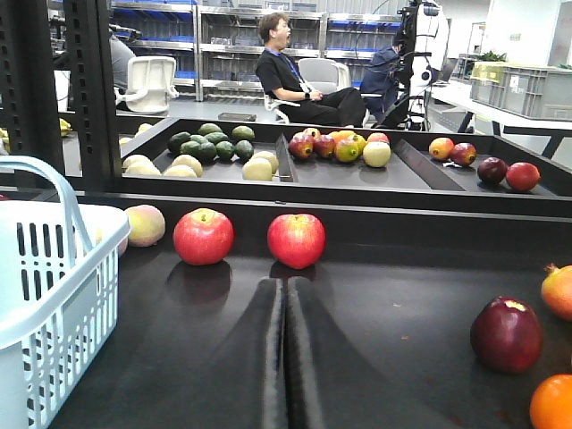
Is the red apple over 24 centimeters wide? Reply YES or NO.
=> NO.
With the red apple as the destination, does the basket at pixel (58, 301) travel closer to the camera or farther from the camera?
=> farther
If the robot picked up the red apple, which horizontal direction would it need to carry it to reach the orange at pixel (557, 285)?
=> right
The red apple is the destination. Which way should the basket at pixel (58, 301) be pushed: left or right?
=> right
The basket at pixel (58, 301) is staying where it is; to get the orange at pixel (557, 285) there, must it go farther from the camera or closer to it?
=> closer
